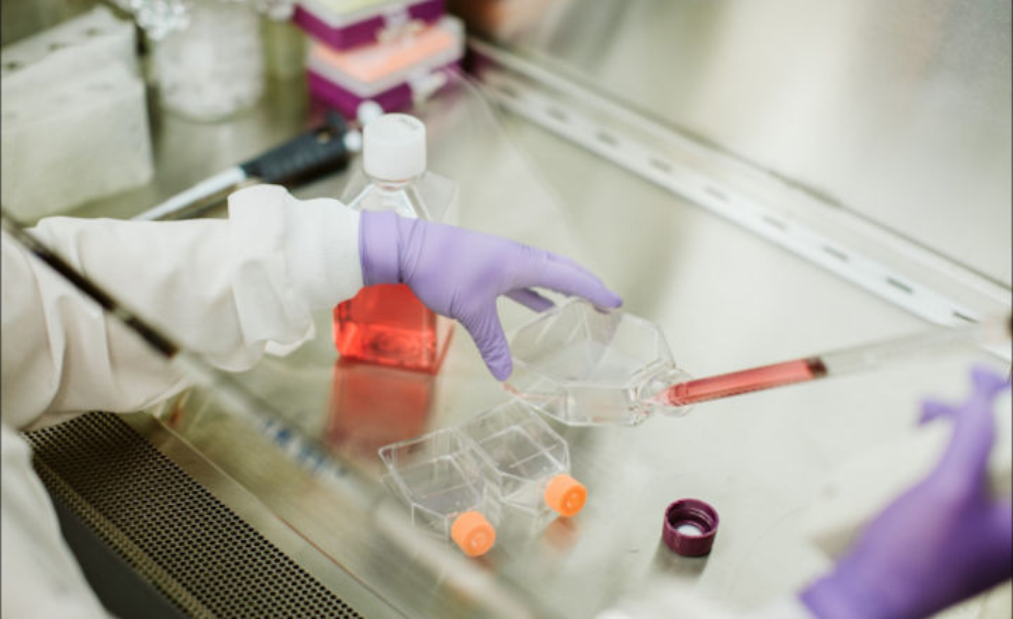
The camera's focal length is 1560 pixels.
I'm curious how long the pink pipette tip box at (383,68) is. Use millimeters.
123
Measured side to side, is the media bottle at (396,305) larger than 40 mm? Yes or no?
Yes
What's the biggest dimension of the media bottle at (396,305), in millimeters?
159
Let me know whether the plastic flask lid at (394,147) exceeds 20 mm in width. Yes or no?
Yes
